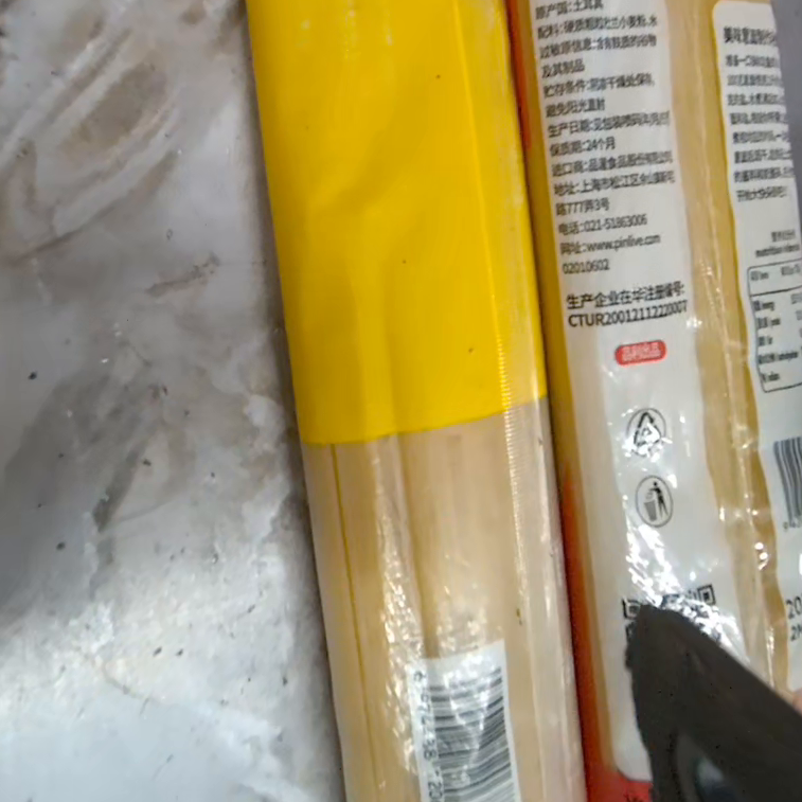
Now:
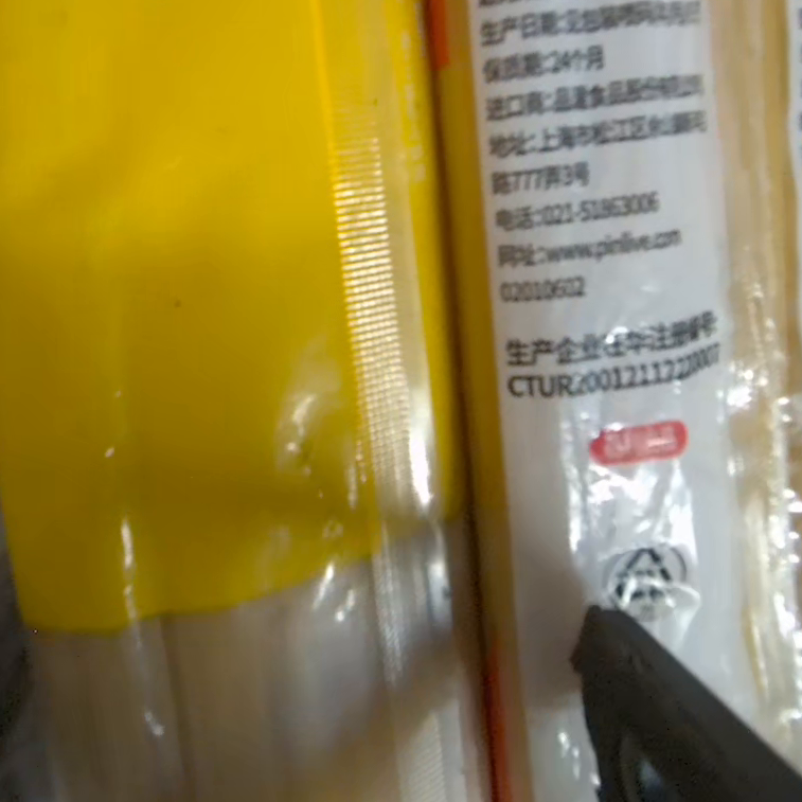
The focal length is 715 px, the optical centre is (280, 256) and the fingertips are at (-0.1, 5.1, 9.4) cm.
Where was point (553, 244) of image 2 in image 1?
[590, 241]
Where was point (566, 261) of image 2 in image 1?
[598, 250]
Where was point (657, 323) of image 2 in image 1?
[648, 285]
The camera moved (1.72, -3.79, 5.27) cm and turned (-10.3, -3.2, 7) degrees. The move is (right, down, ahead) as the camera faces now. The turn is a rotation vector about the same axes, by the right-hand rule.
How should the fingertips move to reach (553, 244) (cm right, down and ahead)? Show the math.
Match in image 1: (590, 241)
Lens distortion: small
Without the rotation = (590, 241) rotated by (10.3, 3.2, -7) degrees = (635, 66)
Disparity in y = 66 - 244 = -178 px
Pixels from centre = 66 - 256 = -190 px
Depth = (focal length * move down - pixels from centre * move ahead) / disparity = (715 * (-3.79) - (-190) * 5.27) / (-178) = (-2709.85 - (-1001.3)) / (-178) = -1708.55 / (-178) = 9.6 cm
Right of the camera = (x - centre x) * depth / focal length = (553 - 280) * 9.6 / 715 = 3.7 cm
Down from the camera = (y - centre y) * depth / focal length = (244 - 256) * 9.6 / 715 = -0.2 cm
From the fingertips = (right, down, depth) - fingertips = (3.7, -0.2, 9.6) - (-0.1, 5.1, 9.4) = (3.8, -5.3, 0.2) cm
Is that point where the fingertips would close? no
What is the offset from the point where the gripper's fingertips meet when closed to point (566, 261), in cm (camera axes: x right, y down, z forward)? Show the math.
Match in image 1: (598, 250)
Lens distortion: small
Without the rotation = (598, 250) rotated by (10.3, 3.2, -7) degrees = (644, 74)
Disparity in y = 74 - 261 = -187 px
Pixels from centre = 74 - 256 = -182 px
Depth = (focal length * move down - pixels from centre * move ahead) / disparity = (715 * (-3.79) - (-182) * 5.27) / (-187) = (-2709.85 - (-959.14)) / (-187) = -1750.71 / (-187) = 9.4 cm
Right of the camera = (x - centre x) * depth / focal length = (566 - 280) * 9.4 / 715 = 3.8 cm
Down from the camera = (y - centre y) * depth / focal length = (261 - 256) * 9.4 / 715 = 0.1 cm
From the fingertips = (right, down, depth) - fingertips = (3.8, 0.1, 9.4) - (-0.1, 5.1, 9.4) = (3.9, -5.0, 0.0) cm
Is that point where the fingertips would close? no
